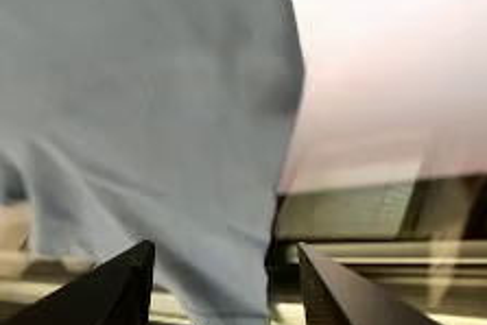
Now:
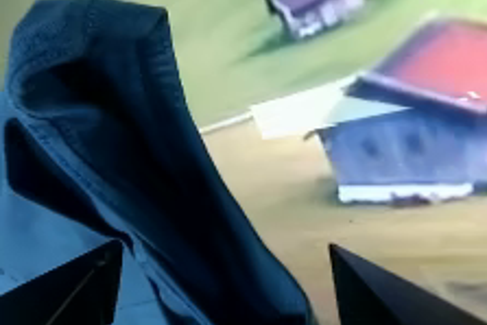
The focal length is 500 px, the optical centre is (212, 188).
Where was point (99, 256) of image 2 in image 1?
on the gripper
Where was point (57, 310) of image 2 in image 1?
on the gripper
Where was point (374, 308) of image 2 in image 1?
on the gripper
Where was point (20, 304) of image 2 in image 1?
on the gripper
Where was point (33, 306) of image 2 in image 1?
on the gripper
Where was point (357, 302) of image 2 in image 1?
on the gripper
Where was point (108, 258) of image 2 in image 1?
on the gripper
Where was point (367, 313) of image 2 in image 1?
on the gripper
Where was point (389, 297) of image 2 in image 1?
on the gripper
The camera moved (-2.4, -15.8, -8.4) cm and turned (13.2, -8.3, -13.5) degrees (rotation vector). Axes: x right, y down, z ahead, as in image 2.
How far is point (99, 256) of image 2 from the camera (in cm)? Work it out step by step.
Match in image 1: it moves with the camera, so can't triangulate
Depth ≈ 14.9 cm
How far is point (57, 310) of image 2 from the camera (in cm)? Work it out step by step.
Match in image 1: it moves with the camera, so can't triangulate
Depth ≈ 11.8 cm
